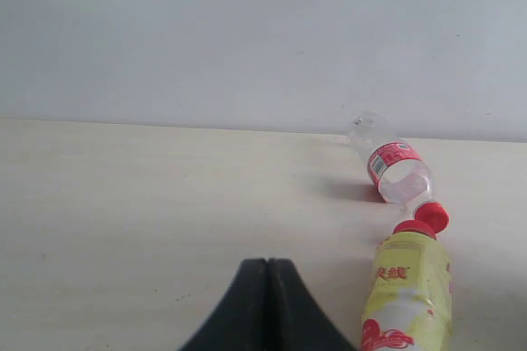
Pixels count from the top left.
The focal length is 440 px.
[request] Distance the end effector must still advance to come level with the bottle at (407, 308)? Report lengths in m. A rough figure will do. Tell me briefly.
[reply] Still 0.16 m.
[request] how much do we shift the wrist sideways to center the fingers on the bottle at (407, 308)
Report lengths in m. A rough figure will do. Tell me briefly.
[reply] 0.10 m to the right or so.
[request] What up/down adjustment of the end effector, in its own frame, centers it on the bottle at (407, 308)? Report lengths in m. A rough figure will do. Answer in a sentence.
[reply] Offset is 0.13 m down.
